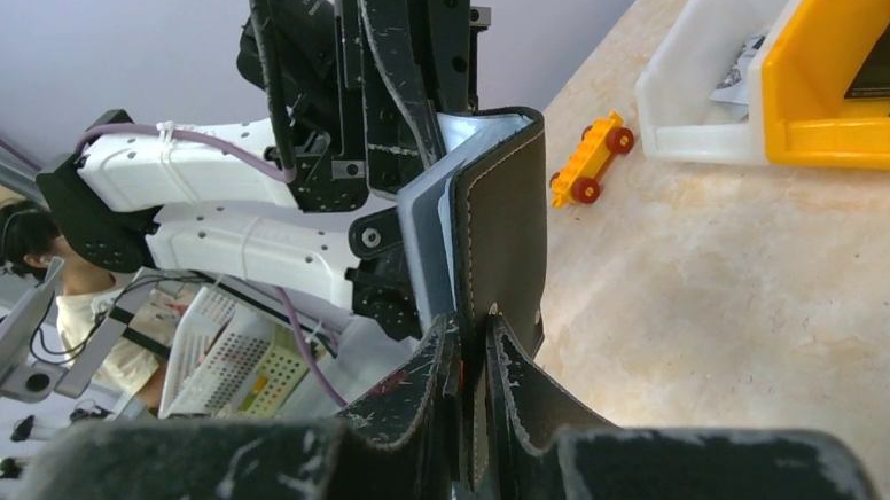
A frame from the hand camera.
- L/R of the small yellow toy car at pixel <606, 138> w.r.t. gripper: Right
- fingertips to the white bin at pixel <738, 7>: 0.44 m
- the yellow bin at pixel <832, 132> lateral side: Right
